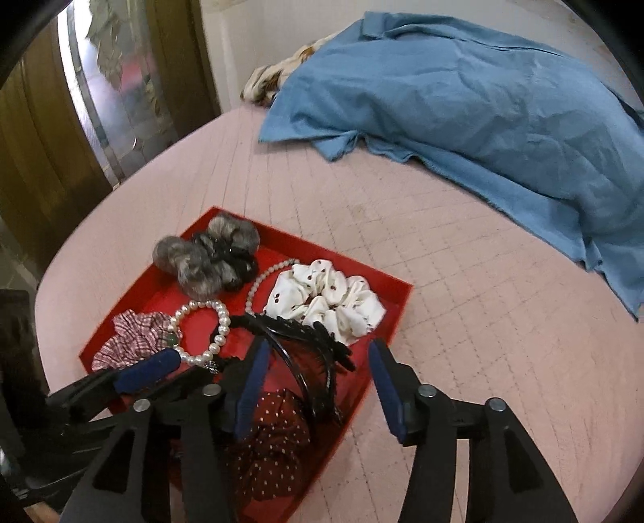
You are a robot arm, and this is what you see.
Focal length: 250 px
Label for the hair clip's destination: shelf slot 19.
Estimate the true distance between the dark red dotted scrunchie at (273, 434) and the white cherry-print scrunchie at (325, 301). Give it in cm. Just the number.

10.4

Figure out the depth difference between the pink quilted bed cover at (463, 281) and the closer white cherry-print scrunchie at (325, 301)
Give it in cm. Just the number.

4.7

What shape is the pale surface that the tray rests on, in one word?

Round

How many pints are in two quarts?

Four pints

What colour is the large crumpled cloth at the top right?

The crumpled cloth is blue.

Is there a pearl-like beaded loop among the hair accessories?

Yes, there is.

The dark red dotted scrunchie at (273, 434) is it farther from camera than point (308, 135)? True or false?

False.

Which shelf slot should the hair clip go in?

The hair clip should go in shelf slot 19.

